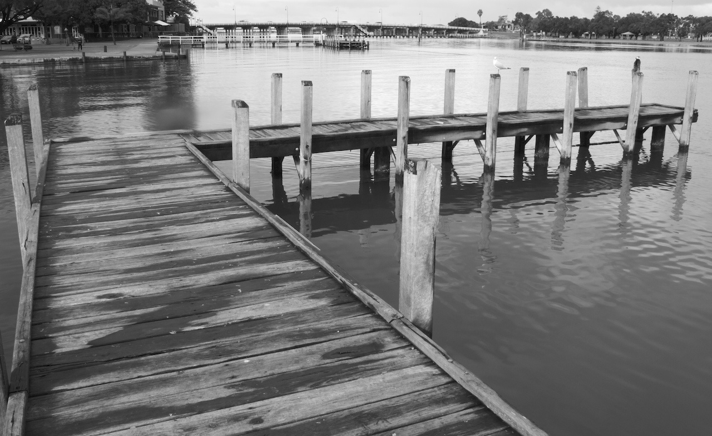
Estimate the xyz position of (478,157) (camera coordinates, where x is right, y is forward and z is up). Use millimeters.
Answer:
(3527, 17719, 1743)

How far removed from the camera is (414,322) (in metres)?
5.01

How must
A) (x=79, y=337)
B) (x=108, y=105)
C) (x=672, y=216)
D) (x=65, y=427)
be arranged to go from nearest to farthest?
(x=65, y=427) < (x=79, y=337) < (x=672, y=216) < (x=108, y=105)

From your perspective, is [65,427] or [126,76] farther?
[126,76]

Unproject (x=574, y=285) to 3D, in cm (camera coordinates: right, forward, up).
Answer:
(307, 863, -95)

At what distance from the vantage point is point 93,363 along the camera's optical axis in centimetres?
410

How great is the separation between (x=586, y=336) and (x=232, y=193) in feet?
16.0

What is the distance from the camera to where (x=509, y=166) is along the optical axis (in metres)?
16.7

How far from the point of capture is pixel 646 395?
20.0 ft

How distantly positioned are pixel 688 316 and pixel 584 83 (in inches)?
455

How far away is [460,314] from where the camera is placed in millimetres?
7754

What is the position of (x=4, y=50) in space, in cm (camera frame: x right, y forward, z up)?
(-3339, 5831, 1589)

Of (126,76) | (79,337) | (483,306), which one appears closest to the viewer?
(79,337)

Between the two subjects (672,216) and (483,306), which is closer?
(483,306)

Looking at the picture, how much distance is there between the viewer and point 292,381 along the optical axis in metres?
3.92

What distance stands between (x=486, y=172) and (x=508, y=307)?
7548 mm

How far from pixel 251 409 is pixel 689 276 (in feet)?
25.0

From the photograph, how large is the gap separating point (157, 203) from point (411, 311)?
14.0ft

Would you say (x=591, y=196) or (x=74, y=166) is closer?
(x=74, y=166)

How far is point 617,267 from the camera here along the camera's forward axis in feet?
30.6

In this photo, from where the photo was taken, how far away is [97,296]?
5133mm

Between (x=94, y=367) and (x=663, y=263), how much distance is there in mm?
8479

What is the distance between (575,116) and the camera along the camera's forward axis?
54.1ft
